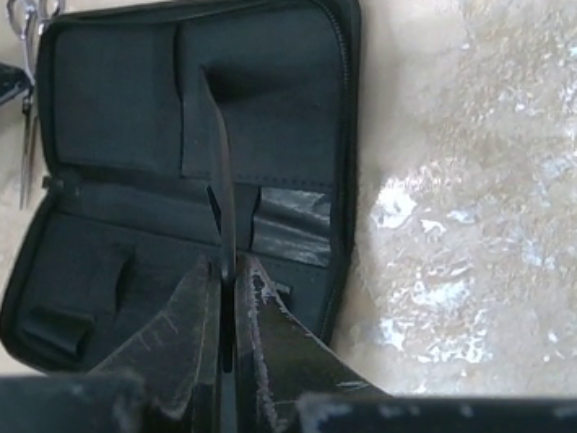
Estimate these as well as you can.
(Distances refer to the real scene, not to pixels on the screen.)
What is the Euclidean distance between the spot at pixel x=212, y=36 and the spot at pixel x=572, y=328? No need to be exact.
roughly 201 mm

how far away is the spot at pixel x=189, y=342 from the camera in this shot
No need to be exact.
roughly 93 mm

what is distance of the spot at pixel x=386, y=121 to the camera
No need to be exact.
roughly 270 mm

Depth estimate for the spot at pixel x=247, y=59, please. No need to be exact.
roughly 296 mm

Which is the more distant of the spot at pixel x=572, y=328 and the spot at pixel x=395, y=324?
the spot at pixel x=395, y=324

